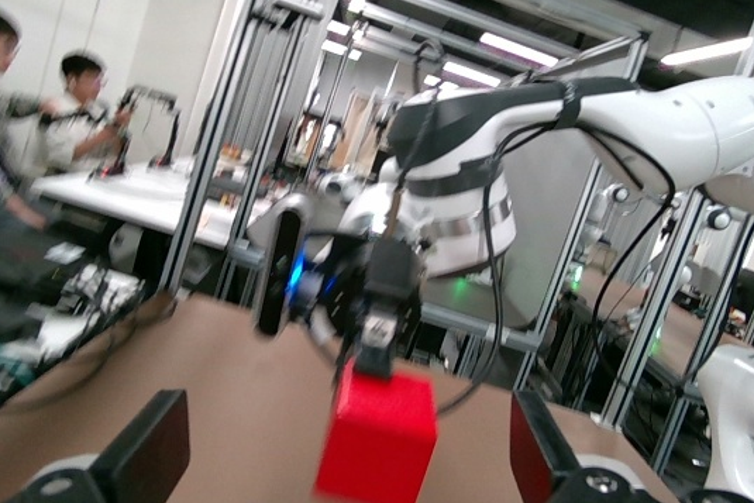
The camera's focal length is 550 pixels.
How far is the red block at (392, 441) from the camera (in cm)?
36.5
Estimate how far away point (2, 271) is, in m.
1.019
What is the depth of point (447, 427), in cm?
111.2
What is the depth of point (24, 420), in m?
0.743
